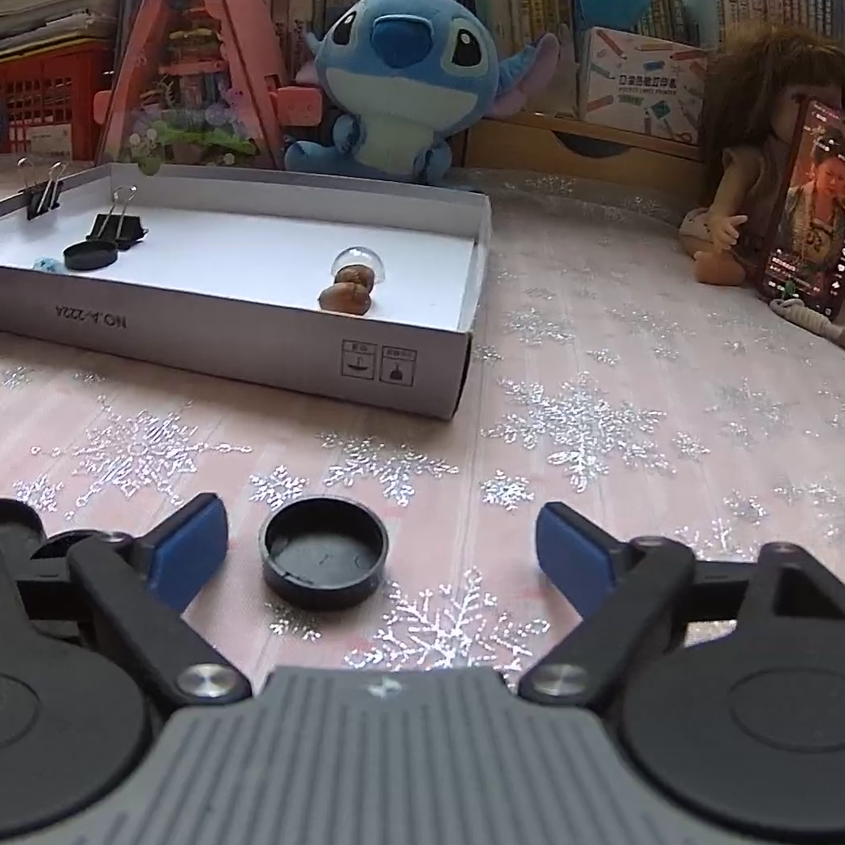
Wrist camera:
Approaching the thicker black round cap near (323, 549) to sweep it apart from the doll near (774, 69): come at it from the left or right, in camera terms?
Answer: right
If the photo were rotated 90 degrees clockwise, would the doll near (774, 69) appear below or above the thicker black round cap near (323, 549)?
Answer: below
In pixel coordinates with the origin at the top-left and y increasing downward, which has the smaller y value: the thicker black round cap near (323, 549) or the blue Stitch plush near (409, 66)?
Answer: the blue Stitch plush
Assuming the thicker black round cap near (323, 549) and the brown nut near (355, 296) were identical in real size, which would cover more pixels, the brown nut near (355, 296) or the thicker black round cap near (323, 549)?
Answer: the thicker black round cap
After exchanging the positions of the blue Stitch plush near (409, 66) and the thicker black round cap near (323, 549), would the camera see the thicker black round cap near (323, 549) as the nearer of the two?
Answer: no
